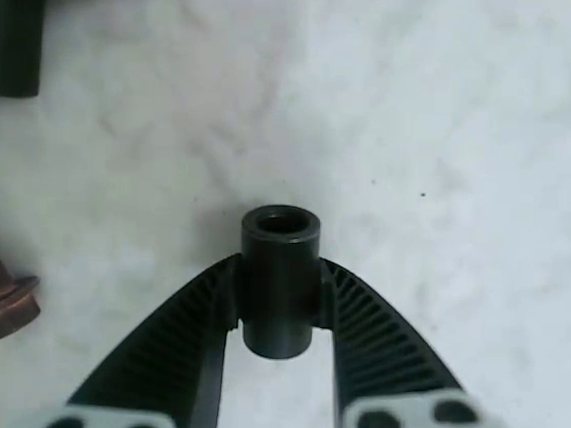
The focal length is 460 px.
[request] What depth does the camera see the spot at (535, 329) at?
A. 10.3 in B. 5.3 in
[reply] B
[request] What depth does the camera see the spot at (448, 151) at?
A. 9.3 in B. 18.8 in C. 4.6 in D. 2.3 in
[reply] C
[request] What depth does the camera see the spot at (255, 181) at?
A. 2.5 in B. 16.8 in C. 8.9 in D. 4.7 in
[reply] D
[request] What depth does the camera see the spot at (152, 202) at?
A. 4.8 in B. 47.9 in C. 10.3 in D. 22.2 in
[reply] A
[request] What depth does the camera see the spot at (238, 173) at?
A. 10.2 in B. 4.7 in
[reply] B
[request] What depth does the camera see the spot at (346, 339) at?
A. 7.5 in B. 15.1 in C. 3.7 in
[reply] C
